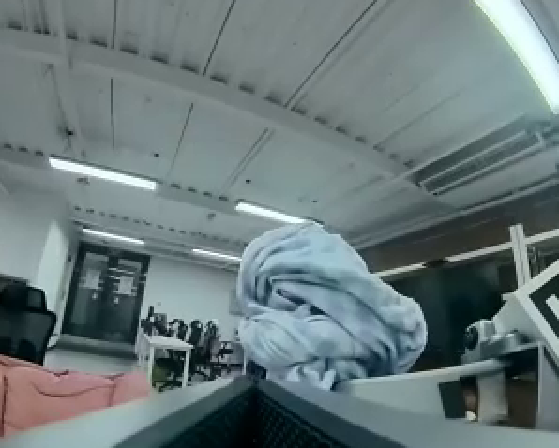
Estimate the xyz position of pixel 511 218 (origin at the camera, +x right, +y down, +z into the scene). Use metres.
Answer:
(2.743, -0.104, 2.910)

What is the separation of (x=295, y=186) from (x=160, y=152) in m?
1.730

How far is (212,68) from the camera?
6.771 ft

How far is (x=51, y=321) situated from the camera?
1.627m

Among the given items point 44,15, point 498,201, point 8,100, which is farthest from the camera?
point 498,201

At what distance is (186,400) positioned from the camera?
0.263 feet

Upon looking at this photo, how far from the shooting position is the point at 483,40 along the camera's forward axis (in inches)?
63.24

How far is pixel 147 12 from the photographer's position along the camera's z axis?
1.580m

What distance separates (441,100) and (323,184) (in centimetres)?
172.6

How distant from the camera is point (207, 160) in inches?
127.89

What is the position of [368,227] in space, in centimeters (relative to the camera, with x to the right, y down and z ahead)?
(151.7, 5.5, 476.5)

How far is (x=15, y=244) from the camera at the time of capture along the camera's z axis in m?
3.400

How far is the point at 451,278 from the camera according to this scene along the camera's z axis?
242.6 centimetres

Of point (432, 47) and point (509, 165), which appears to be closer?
point (432, 47)

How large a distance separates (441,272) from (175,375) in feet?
11.919

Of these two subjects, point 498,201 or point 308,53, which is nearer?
point 308,53

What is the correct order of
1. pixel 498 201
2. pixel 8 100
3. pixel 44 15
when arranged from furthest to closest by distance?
1. pixel 498 201
2. pixel 8 100
3. pixel 44 15

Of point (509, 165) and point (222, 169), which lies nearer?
point (509, 165)

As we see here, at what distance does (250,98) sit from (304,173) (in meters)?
1.334

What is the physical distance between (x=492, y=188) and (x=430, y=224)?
1.034m

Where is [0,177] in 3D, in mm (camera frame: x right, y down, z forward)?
(-4408, -843, 3330)

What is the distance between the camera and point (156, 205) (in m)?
4.345

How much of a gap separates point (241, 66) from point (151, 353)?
11.451 ft
